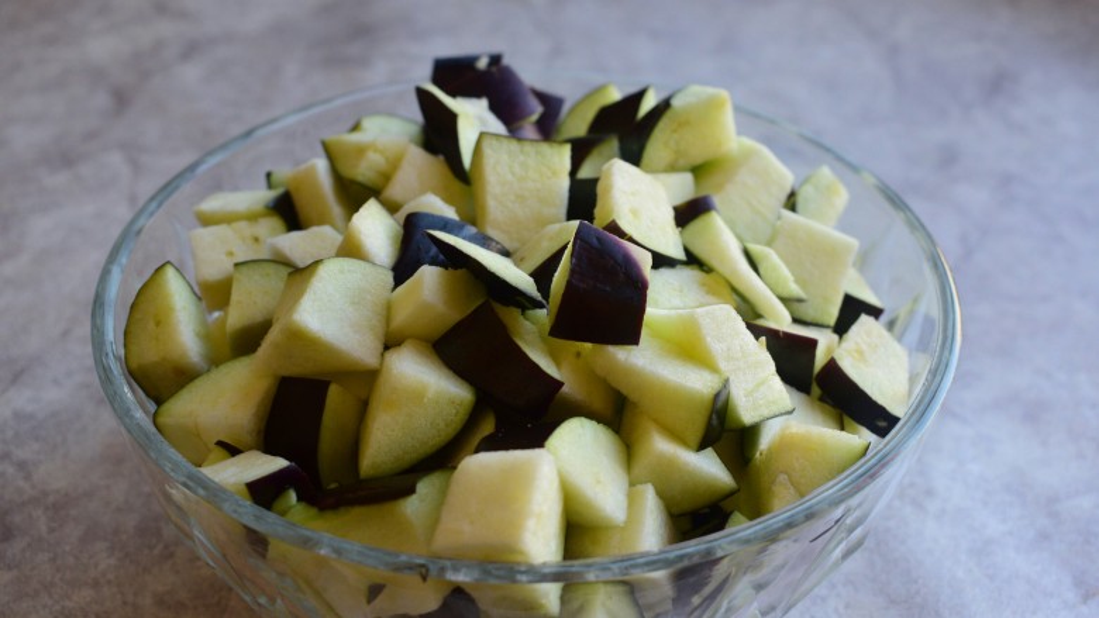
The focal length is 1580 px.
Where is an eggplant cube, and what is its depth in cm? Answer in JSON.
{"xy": [166, 334], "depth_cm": 44.4}
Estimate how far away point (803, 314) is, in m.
0.467
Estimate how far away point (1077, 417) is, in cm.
54.0
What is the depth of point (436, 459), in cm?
41.1
